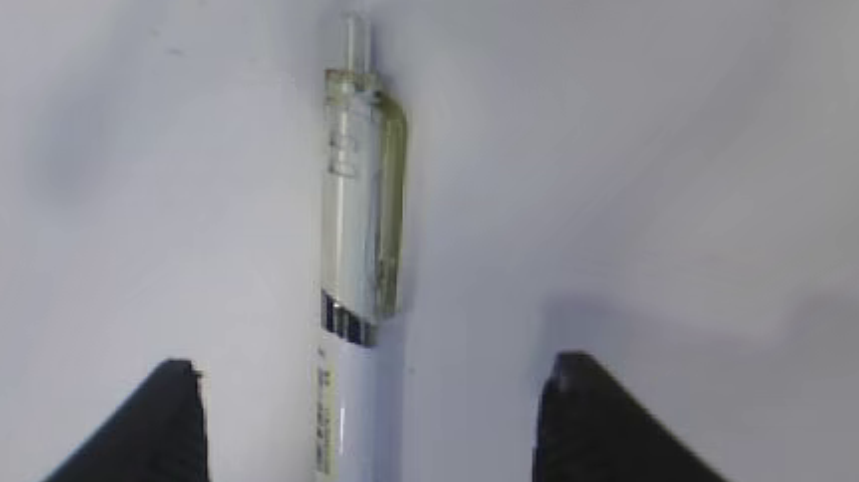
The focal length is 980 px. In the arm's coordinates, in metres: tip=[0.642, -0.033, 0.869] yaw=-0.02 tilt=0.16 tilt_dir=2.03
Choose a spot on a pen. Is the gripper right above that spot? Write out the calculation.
Pen: pixel (363, 118)
Spot straight below the gripper: (385, 216)
Offset right in the picture ~ -0.004 m
Offset up in the picture ~ 0.019 m
Picture right, in the arm's axes = (cos(yaw), sin(yaw)) = (cos(-0.02), sin(-0.02)) = (1.000, -0.020)
Picture up, in the arm's axes = (-sin(yaw), cos(yaw)) = (0.020, 1.000)
Move = offset right * picture right + offset up * picture up = -0.004 * (1.000, -0.020) + 0.019 * (0.020, 1.000) = (-0.004, 0.019) m
Goal = tip + move = (0.642, -0.033) + (-0.004, 0.019) = (0.638, -0.014) m
Length of the move = sqrt((-0.004)**2 + 0.019**2) = 0.019 m
Lined up (within 0.02 m)? 0.019 < 0.02, so yes
